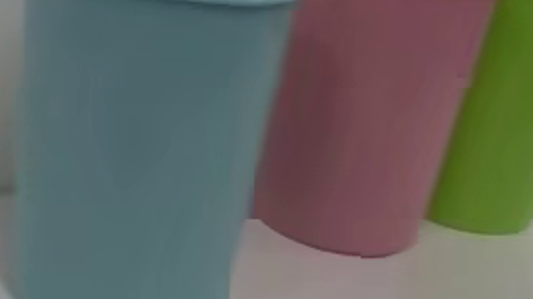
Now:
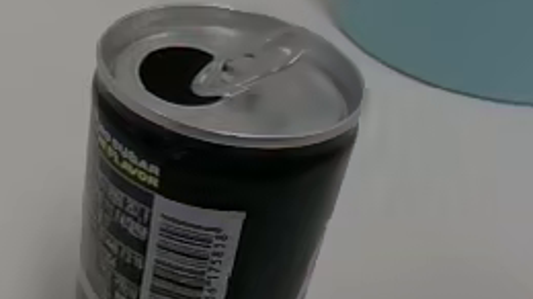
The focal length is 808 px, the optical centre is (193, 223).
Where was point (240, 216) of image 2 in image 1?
out of view
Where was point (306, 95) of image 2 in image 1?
out of view
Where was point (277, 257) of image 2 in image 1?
out of view
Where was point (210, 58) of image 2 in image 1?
out of view
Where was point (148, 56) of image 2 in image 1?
out of view
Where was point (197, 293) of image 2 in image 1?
out of view
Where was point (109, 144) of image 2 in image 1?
out of view
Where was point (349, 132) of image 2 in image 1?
out of view
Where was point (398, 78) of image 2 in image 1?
out of view
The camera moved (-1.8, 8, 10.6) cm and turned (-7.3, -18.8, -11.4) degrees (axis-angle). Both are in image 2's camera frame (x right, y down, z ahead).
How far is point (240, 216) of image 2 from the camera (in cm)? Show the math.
Same point in image 1: out of view, so can't triangulate
Estimated depth ≈ 14.5 cm
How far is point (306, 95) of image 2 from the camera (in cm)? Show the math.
Same point in image 1: out of view, so can't triangulate
Estimated depth ≈ 15.3 cm
